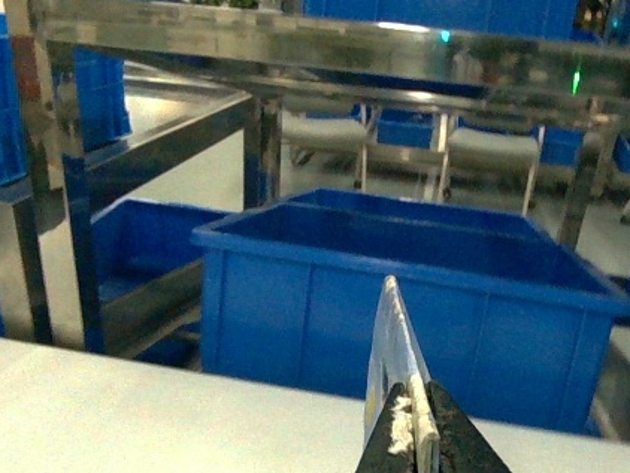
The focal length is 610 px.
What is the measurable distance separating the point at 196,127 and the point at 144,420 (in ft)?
1.933

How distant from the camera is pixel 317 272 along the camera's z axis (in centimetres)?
65.2

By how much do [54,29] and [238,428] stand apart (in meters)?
0.392

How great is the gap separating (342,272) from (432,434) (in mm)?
566

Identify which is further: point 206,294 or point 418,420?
point 206,294

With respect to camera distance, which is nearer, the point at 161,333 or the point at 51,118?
the point at 51,118

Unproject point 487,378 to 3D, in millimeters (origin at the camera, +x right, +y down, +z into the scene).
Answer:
(188, 155, 636)

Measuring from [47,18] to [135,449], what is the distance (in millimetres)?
384

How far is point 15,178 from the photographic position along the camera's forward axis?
29.13 inches

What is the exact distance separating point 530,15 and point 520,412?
0.468 meters

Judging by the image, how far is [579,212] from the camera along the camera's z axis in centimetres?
117.1

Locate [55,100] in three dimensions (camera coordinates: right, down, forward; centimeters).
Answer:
(-23.8, -12.5, 58.0)

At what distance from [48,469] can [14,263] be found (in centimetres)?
24.7

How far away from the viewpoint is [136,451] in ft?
1.727

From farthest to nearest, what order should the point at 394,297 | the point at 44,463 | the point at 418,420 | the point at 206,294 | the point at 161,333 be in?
the point at 161,333 → the point at 206,294 → the point at 44,463 → the point at 394,297 → the point at 418,420

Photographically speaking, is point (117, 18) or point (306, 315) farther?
point (306, 315)

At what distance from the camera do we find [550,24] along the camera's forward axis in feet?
2.349

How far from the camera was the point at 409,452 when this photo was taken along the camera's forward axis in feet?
0.252

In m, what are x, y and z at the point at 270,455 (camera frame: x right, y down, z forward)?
(-0.039, 0.195, 0.525)

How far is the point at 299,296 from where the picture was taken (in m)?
0.663

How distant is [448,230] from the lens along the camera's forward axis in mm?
958

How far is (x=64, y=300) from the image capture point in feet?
2.163

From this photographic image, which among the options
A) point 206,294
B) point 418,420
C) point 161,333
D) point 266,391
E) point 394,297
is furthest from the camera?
point 161,333
